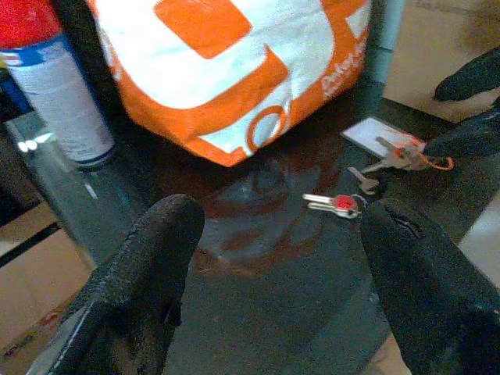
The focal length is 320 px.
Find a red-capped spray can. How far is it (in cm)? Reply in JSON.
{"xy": [35, 48], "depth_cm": 26.5}
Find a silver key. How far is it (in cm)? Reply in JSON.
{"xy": [369, 183], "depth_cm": 31.6}
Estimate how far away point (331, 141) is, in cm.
37.1
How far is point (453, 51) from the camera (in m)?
0.34
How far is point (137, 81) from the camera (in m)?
0.28
